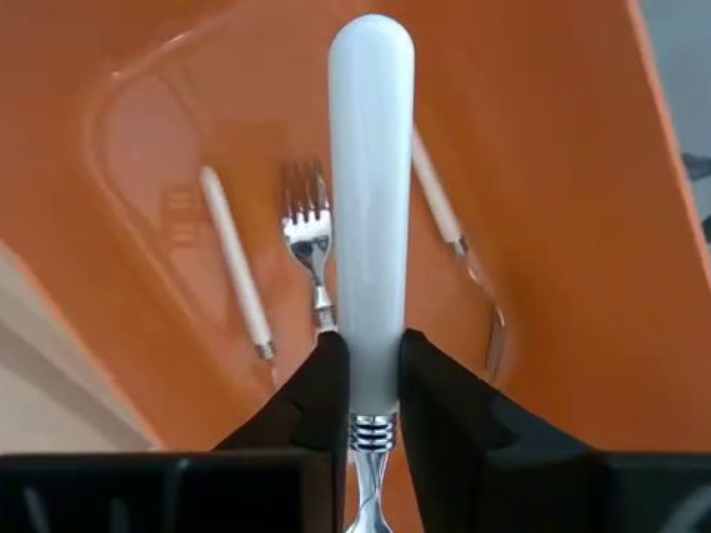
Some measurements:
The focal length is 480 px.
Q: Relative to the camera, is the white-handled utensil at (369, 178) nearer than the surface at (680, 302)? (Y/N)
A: Y
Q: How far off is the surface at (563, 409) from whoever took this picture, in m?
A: I'd estimate 0.24m.
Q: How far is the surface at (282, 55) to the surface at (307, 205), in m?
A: 0.07m or so.
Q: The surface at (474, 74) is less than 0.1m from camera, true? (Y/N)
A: N
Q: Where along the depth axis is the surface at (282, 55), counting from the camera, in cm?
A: 22cm.
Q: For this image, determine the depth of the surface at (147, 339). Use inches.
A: Estimated at 8in.
